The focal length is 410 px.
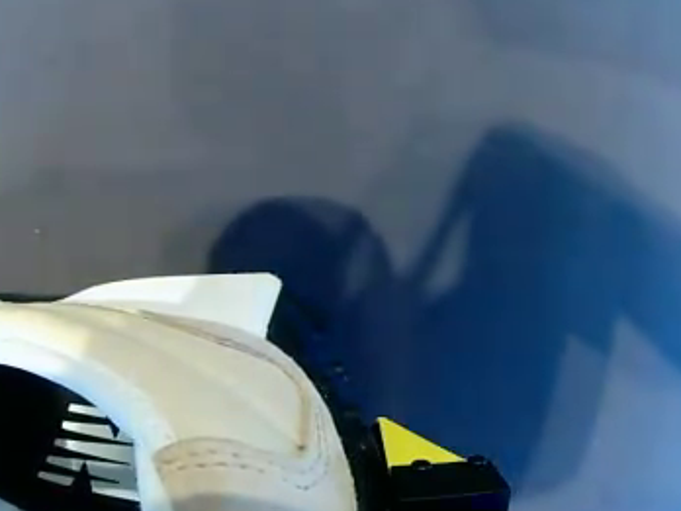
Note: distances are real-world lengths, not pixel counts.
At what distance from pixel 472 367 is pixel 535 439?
57mm

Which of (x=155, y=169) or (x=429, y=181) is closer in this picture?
(x=155, y=169)

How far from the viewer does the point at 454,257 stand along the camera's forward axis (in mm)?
168

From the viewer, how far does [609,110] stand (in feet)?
0.64

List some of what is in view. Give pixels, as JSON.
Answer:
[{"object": "heel collar", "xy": [247, 464]}]

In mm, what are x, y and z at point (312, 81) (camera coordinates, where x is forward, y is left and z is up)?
(160, 12, 72)

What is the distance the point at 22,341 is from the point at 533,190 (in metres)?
0.20

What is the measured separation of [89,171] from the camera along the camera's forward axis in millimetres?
140

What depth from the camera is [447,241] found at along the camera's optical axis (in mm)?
168

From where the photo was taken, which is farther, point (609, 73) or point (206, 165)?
point (609, 73)

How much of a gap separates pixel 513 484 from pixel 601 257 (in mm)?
125

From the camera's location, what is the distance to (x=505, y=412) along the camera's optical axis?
0.17 metres

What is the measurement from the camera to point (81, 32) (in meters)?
0.14

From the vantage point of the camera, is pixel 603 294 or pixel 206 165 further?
pixel 603 294

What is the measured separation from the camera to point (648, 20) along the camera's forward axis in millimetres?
220

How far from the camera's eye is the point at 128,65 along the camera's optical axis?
145mm

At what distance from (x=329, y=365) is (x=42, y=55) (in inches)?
7.50

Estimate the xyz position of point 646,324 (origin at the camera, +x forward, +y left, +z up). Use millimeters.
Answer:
(192, -181, -39)
